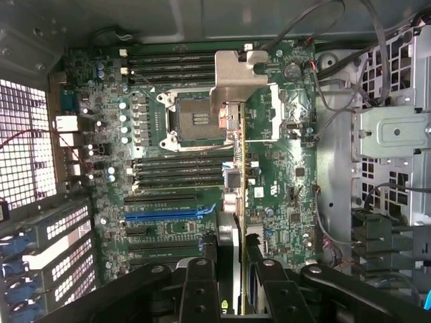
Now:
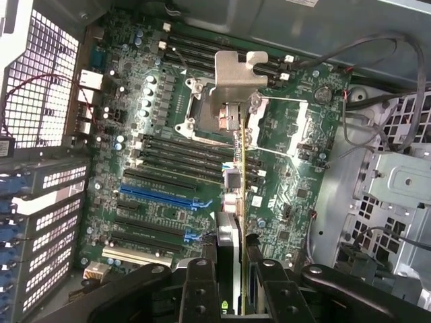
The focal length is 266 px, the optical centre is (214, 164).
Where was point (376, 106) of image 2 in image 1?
[349, 66]
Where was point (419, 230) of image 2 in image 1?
[422, 176]
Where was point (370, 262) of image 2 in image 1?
[384, 221]
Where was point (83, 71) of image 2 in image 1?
[57, 118]
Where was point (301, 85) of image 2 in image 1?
[268, 68]
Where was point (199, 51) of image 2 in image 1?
[161, 65]
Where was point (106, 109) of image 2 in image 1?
[90, 146]
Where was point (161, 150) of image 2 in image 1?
[153, 170]
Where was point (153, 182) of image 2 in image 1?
[154, 203]
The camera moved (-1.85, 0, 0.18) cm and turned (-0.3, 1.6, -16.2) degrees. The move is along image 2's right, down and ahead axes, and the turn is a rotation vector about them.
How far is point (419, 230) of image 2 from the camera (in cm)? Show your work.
Match in image 1: (422, 176)
Lens distortion: small
With the camera's turn undone = (422, 176) rotated by (0.3, -1.6, 16.2) degrees = (399, 230)
Disparity in x = 399 - 419 = -20 px
Pixels from centre = 399 - 214 = 185 px
Depth = (focal length * move right - pixels from centre * move ahead) / disparity = (266 * (-1.85) - 185 * 0.18) / (-20) = (-492.1 - 33.3) / (-20) = -525.4 / (-20) = 26.3 cm
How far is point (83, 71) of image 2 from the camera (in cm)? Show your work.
Match in image 1: (57, 118)
Lens distortion: small
With the camera's turn undone = (57, 118) rotated by (0.3, -1.6, 16.2) degrees = (66, 72)
Disparity in x = 66 - 83 = -17 px
Pixels from centre = 66 - 214 = -148 px
Depth = (focal length * move right - pixels from centre * move ahead) / disparity = (266 * (-1.85) - (-148) * 0.18) / (-17) = (-492.1 - (-26.64)) / (-17) = -465.46 / (-17) = 27.4 cm
